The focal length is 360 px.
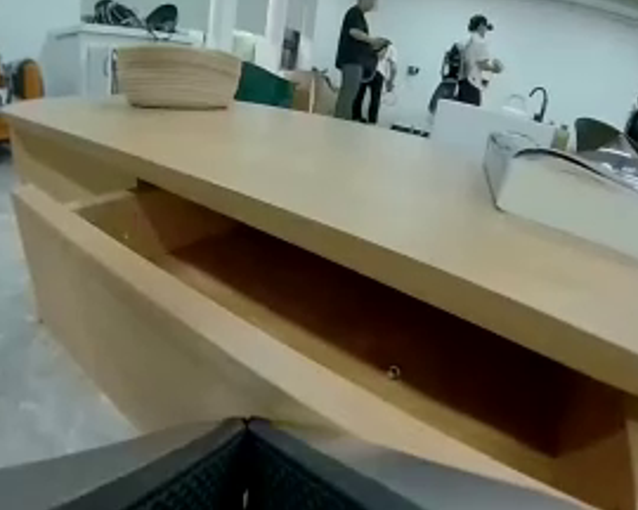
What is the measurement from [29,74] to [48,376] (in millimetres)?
1742

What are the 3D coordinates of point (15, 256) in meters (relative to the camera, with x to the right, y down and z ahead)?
(-0.836, 0.012, 0.764)

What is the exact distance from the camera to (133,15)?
6.259 feet

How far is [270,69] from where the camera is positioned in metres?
4.205

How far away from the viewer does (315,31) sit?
443.3cm

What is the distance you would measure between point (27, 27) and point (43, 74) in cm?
36.2

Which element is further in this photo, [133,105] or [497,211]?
[133,105]

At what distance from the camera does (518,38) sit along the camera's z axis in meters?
4.414

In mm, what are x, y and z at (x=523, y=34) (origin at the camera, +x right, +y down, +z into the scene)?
(3041, -3063, 4361)

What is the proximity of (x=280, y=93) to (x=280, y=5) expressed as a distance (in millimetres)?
1637

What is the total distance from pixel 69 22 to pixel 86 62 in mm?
626

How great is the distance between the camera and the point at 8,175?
49.44 inches

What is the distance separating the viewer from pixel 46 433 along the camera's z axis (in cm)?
41.5

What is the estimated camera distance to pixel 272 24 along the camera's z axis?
12.757ft

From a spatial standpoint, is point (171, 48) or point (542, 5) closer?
point (171, 48)

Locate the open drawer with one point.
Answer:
(440, 364)

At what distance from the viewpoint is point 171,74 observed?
43.4 centimetres
